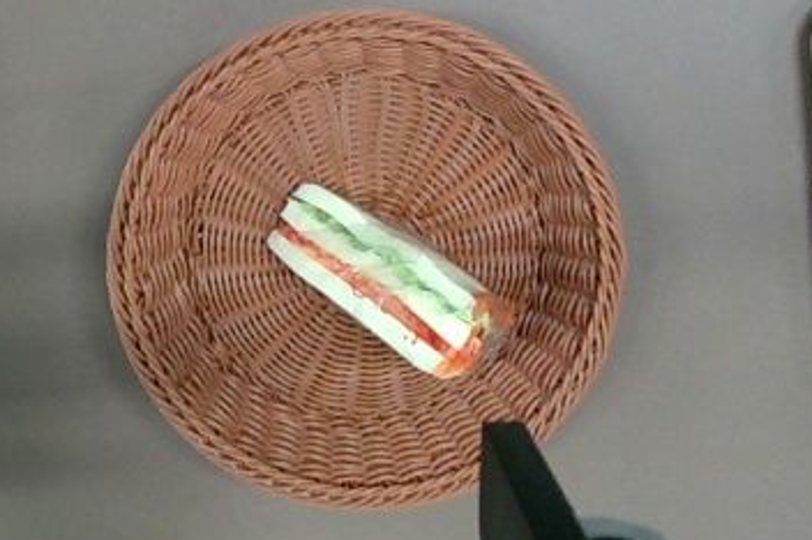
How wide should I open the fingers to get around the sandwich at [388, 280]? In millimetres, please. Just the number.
52
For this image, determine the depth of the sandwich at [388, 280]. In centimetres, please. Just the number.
46.8
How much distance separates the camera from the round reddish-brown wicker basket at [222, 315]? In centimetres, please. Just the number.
55.9
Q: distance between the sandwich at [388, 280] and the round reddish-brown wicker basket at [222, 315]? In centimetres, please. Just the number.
13.9
